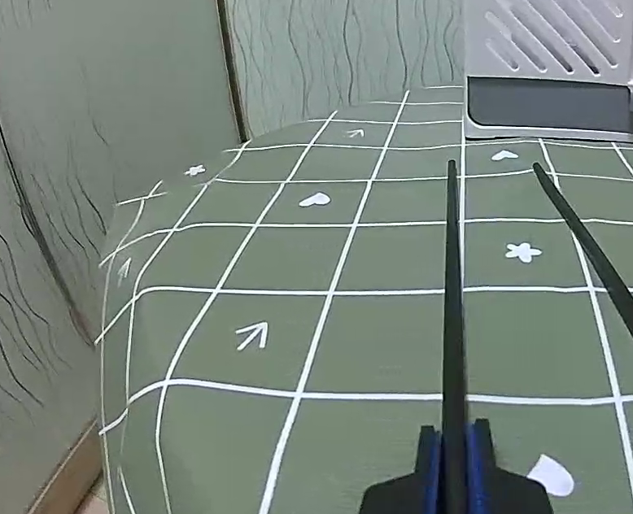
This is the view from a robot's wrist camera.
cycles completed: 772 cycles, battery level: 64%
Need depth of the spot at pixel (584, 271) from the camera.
6.7 inches.

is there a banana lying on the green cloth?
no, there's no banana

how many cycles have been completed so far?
772 cycles have been completed so far.

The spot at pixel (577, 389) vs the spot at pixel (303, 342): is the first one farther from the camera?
No.

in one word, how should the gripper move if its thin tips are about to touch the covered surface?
slowly

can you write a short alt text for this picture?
two thin black gripper fingers reach over a green cloth with white grid lines, near a pale slotted object.

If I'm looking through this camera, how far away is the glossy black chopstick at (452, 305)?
6.7 inches.

